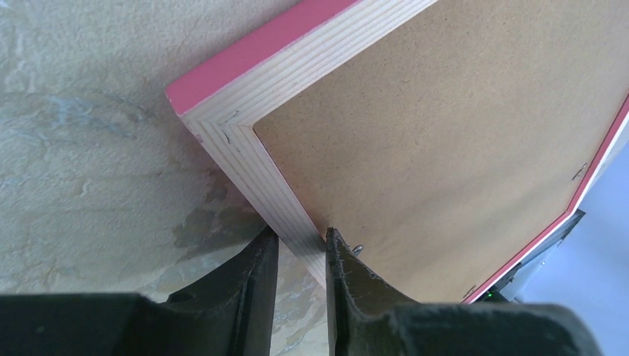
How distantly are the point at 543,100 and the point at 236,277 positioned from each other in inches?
8.40

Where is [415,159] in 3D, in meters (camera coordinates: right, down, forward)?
(0.048, -0.011, 0.161)

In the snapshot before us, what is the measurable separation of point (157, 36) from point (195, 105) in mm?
20

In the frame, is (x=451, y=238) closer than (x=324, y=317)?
No

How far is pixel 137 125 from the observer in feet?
0.30

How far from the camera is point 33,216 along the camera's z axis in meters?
0.09

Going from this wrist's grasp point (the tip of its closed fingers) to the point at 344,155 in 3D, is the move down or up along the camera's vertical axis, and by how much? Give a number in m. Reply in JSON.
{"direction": "up", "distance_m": 0.035}

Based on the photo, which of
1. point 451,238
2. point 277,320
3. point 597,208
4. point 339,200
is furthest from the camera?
point 597,208

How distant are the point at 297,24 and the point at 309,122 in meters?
0.03

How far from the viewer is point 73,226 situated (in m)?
0.10

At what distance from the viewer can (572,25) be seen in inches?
6.45

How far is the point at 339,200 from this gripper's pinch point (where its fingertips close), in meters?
0.02

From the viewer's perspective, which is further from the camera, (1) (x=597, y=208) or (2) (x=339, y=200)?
(1) (x=597, y=208)

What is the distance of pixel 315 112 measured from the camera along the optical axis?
0.11 meters

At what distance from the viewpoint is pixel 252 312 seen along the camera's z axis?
0.269 ft

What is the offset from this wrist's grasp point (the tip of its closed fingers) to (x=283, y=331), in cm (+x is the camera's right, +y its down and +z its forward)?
(-1.6, 7.8, 6.8)

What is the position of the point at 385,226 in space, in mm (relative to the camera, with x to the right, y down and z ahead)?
(39, 27, 188)

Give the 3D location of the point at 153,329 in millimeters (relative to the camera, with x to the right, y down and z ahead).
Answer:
(-21, 18, 39)

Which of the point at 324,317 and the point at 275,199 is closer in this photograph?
the point at 275,199

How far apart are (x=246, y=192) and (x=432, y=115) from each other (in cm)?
9.2

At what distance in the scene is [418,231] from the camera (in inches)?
8.64

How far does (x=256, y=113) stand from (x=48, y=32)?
0.163 ft

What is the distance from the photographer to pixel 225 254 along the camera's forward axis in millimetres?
143

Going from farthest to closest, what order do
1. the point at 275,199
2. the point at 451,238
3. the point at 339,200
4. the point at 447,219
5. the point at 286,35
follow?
1. the point at 451,238
2. the point at 447,219
3. the point at 339,200
4. the point at 275,199
5. the point at 286,35

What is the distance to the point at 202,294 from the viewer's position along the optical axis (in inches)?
2.84

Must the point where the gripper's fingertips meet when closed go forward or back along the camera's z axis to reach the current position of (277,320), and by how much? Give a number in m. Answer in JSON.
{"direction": "forward", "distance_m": 0.055}
